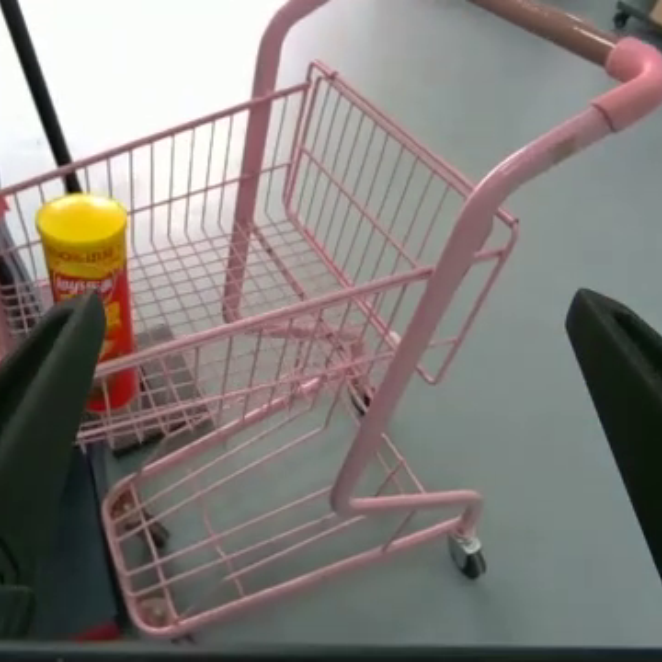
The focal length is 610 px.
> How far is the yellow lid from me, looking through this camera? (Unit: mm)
~477 mm
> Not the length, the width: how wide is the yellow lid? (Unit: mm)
~67 mm
